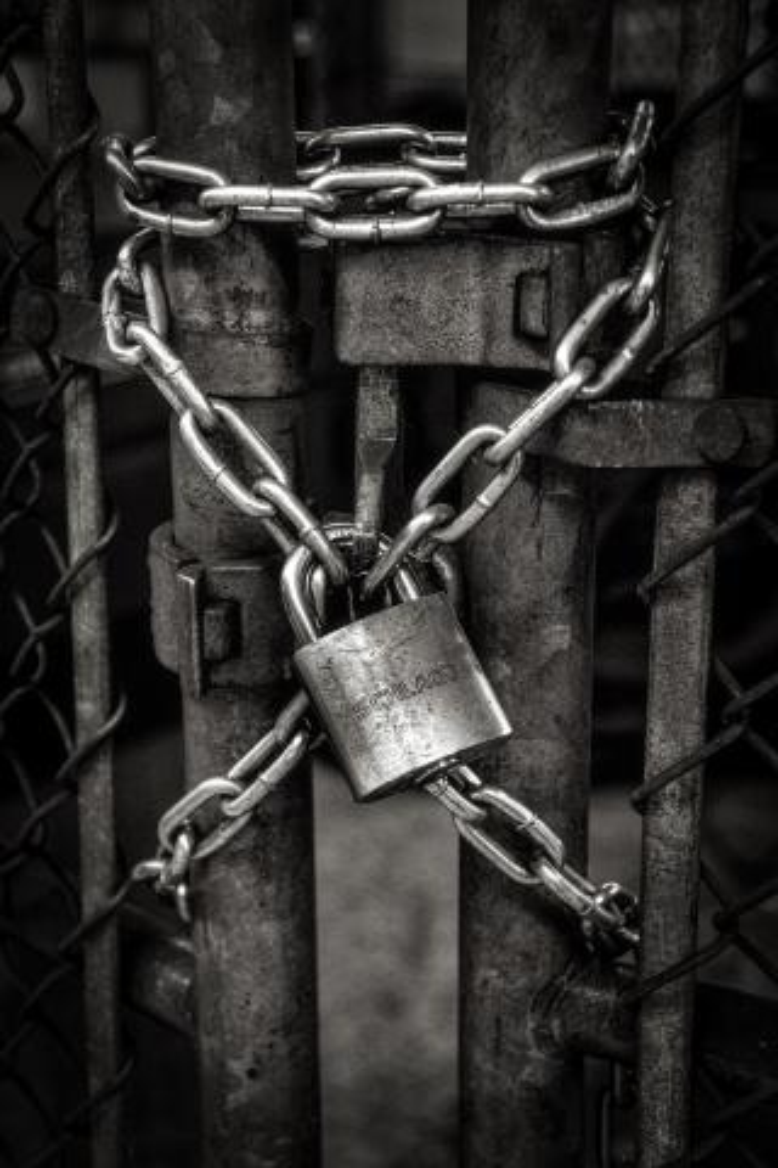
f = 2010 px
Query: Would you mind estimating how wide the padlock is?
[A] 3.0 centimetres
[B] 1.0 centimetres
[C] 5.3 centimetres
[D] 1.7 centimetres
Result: C
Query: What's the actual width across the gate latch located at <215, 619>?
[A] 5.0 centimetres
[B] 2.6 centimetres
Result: A
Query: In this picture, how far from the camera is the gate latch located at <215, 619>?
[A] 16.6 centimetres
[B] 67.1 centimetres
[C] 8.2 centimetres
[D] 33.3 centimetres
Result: B
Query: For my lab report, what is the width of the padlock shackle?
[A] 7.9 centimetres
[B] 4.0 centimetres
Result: B
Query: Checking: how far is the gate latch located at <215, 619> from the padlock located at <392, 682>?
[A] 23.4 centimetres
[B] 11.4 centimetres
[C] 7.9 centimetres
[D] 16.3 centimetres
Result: C
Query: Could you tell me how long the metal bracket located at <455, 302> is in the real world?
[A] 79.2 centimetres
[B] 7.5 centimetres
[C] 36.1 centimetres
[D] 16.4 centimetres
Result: B
